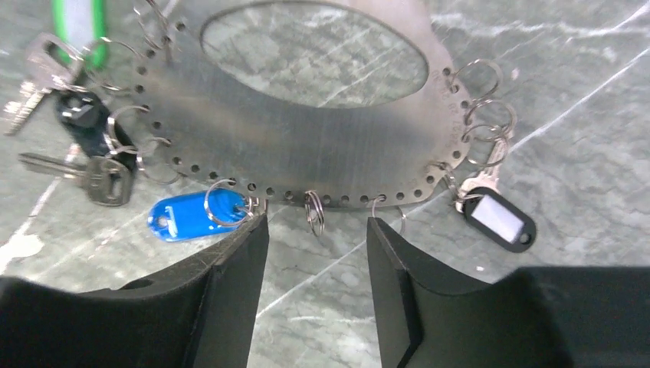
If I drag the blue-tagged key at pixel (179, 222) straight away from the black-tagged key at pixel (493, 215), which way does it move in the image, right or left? left
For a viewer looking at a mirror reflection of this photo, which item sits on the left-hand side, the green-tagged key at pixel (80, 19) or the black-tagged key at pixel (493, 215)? the black-tagged key
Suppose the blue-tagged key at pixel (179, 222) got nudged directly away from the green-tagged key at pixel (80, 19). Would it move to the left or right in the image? right
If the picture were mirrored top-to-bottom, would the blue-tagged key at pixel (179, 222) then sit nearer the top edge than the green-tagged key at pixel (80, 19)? yes
